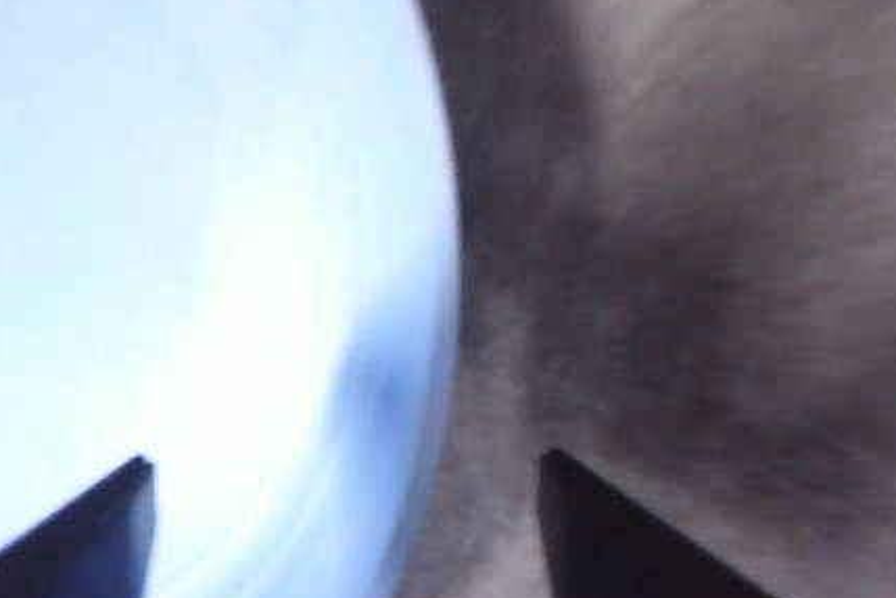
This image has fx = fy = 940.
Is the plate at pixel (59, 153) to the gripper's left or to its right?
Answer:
Left.
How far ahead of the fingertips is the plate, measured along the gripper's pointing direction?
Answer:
Approx. 6.5 cm.
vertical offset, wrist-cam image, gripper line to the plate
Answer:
Up: 2.7 cm.
